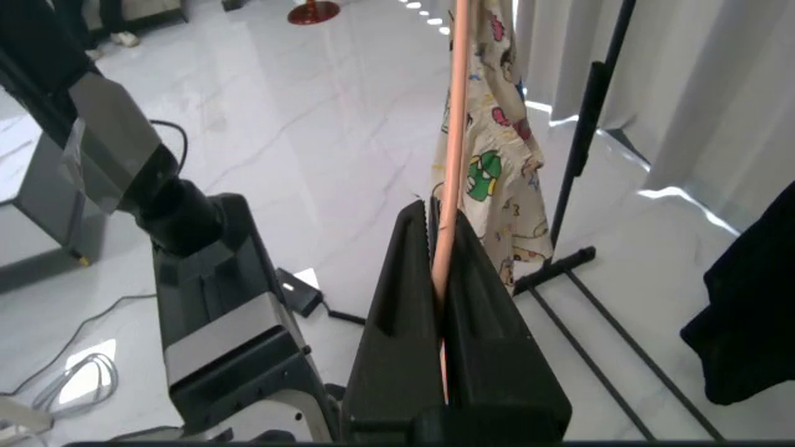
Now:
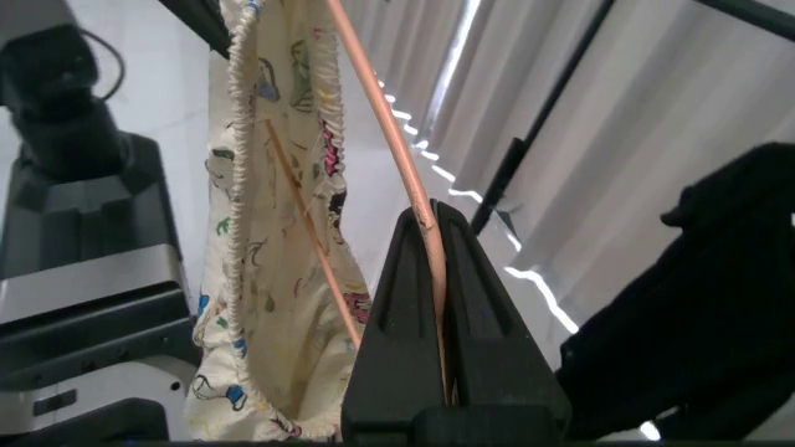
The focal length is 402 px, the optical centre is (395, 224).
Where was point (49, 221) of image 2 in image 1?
[184, 292]
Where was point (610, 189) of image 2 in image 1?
[749, 70]
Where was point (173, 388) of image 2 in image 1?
[297, 418]
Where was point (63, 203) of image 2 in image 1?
[190, 273]
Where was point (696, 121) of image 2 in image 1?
out of view
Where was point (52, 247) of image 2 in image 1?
[191, 314]
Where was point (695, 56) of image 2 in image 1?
out of view
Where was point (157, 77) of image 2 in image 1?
[249, 102]
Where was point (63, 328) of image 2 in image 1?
[213, 379]
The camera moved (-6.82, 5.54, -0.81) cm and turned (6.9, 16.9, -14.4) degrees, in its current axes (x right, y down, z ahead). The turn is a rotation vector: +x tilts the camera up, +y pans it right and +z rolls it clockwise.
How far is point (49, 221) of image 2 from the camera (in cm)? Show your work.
Match in image 1: (184, 292)
Lens distortion: too large to triangulate
Depth by eye ≈ 40.0 cm
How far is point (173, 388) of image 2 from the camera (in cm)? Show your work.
Match in image 1: (297, 418)
Lens distortion: small
Corrected for the turn = (297, 418) rotated by (-6.9, -16.9, 14.4) degrees = (79, 463)
Disparity in x = 79 − 173 = -94 px
Pixels from centre = 79 − 395 = -316 px
Depth = (focal length × move right − pixels from centre × move ahead) ÷ disparity = (402 × (-6.82) − (-316) × (-0.81)) ÷ (-94) = (-2741.64 − 255.96) ÷ (-94) = -2997.6 ÷ (-94) = 31.9 cm
